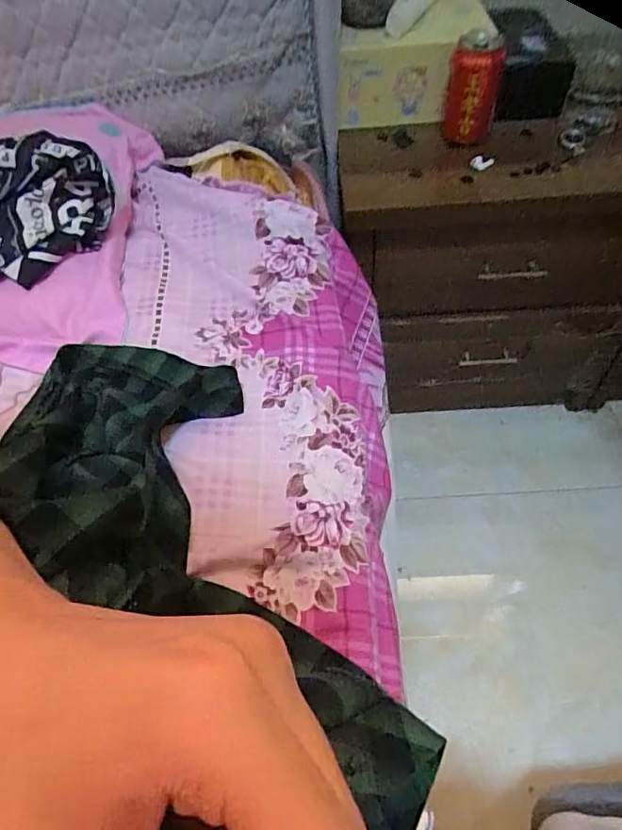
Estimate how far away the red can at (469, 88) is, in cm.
68.4
